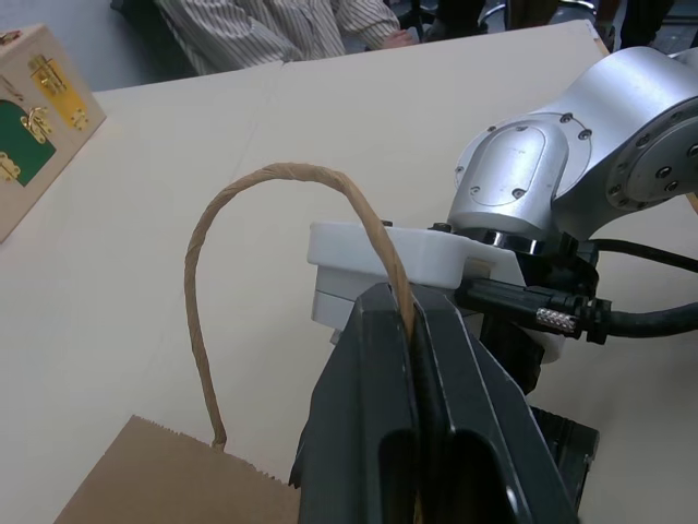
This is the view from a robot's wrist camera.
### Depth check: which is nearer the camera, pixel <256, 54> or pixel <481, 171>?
Pixel <481, 171> sits closer.

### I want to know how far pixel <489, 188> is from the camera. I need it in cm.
18.8 cm, roughly.

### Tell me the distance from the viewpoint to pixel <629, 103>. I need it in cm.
17.3 cm or so.

